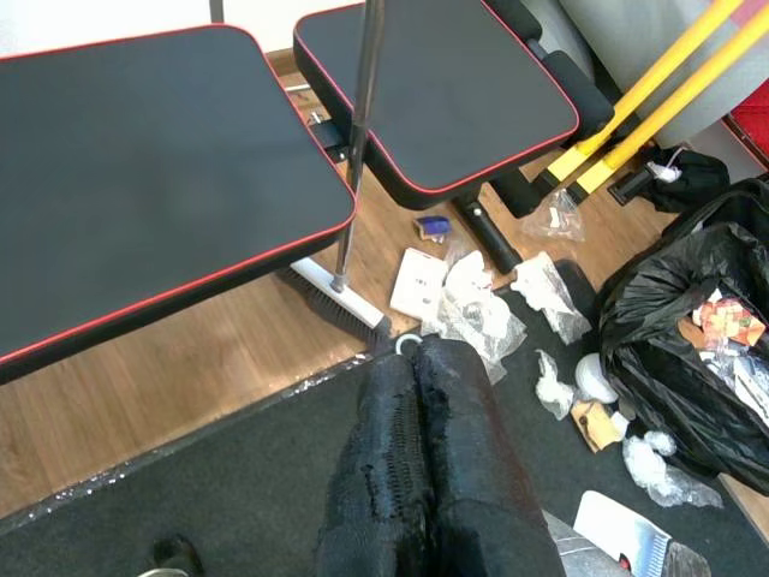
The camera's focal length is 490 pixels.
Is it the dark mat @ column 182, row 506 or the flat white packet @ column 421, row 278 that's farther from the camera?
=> It would be the flat white packet.
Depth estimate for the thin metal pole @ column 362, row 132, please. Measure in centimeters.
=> Roughly 45.7 centimeters.
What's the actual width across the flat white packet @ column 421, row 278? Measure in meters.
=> Roughly 0.090 meters.
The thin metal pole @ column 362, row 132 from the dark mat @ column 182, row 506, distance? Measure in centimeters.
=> approx 57.7 centimeters
